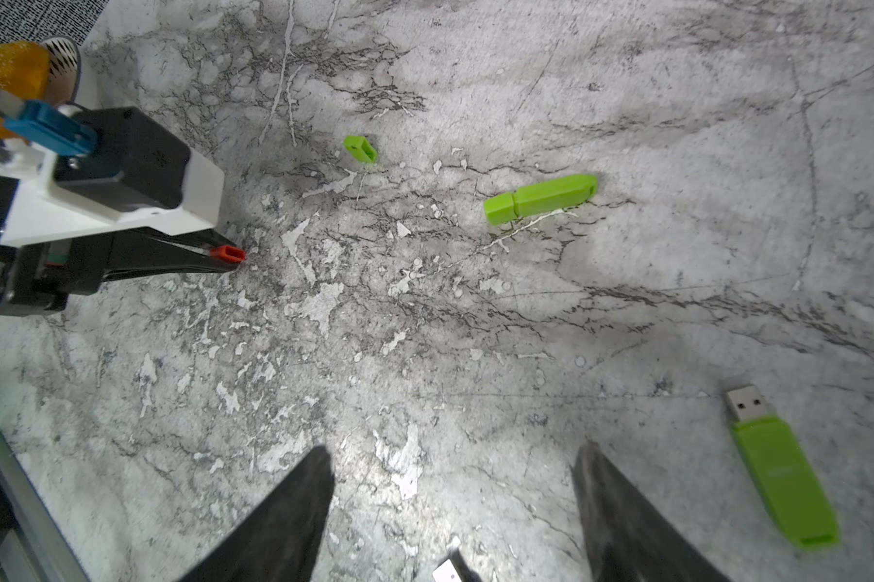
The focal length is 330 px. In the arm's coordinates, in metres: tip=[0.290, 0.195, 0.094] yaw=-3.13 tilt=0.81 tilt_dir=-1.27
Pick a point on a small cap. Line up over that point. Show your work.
Small cap: at (500, 204)
Going straight down, the gripper lands at: (503, 433)
Offset right in the image ~ 0.005 m
Offset up in the image ~ 0.118 m
Image right, in the arm's axes = (cos(yaw), sin(yaw)) = (cos(-3.13), sin(-3.13)) = (-1.000, -0.012)
Image up, in the arm's axes = (-sin(yaw), cos(yaw)) = (0.012, -1.000)
Move = offset right * image right + offset up * image up = 0.005 * (-1.000, -0.012) + 0.118 * (0.012, -1.000) = (-0.004, -0.118) m
New position = tip + move = (0.290, 0.195) + (-0.004, -0.118) = (0.286, 0.077) m
Distance to move = sqrt((-0.004)**2 + (-0.118)**2) = 0.118 m
Already lined up (within 0.02 m)? 0.118 >= 0.02, so no
